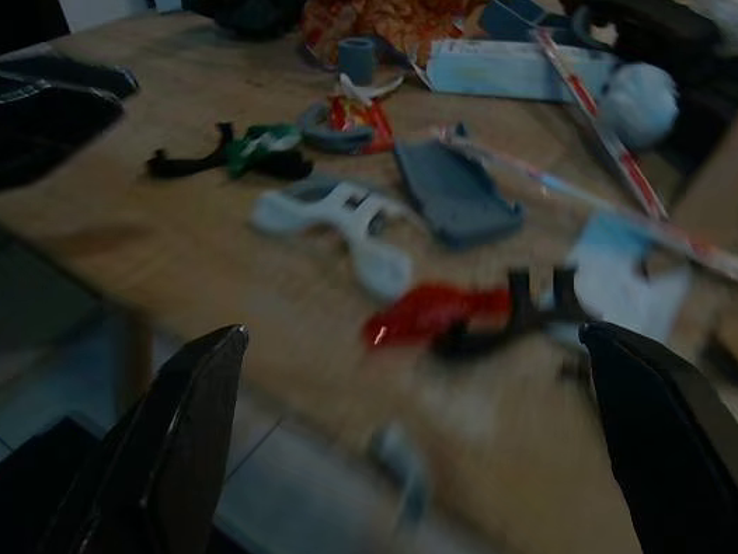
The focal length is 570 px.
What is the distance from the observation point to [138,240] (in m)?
0.284

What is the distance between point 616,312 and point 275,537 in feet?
2.411

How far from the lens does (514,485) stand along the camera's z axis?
18.8 cm

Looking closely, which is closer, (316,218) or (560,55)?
(316,218)

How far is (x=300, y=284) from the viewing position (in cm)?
26.0

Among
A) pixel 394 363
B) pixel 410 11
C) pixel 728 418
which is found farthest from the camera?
pixel 410 11

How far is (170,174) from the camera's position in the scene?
0.327 metres

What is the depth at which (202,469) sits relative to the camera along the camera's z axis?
0.265 ft

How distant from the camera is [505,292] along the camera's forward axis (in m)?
0.249

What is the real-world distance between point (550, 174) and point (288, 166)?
150 mm

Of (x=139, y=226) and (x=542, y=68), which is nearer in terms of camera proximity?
(x=139, y=226)

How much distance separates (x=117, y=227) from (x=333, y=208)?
0.111 meters

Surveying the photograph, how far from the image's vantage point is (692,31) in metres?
0.347

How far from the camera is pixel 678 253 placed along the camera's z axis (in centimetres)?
26.9

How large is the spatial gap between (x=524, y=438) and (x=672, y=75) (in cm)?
27.5

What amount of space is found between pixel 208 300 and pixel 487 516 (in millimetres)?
145

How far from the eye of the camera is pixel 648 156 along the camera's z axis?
1.120ft

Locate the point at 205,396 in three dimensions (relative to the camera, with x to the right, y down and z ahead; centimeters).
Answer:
(-2.4, 1.7, 8.5)

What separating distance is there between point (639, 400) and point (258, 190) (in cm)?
26.0

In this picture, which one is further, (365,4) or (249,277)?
(365,4)

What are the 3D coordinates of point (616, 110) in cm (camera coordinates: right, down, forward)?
(15.1, -10.2, 34.5)

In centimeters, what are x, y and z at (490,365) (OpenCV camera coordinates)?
(4.7, 3.4, 22.4)

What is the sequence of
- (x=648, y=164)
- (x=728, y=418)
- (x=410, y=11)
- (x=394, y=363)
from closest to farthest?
(x=728, y=418), (x=394, y=363), (x=648, y=164), (x=410, y=11)
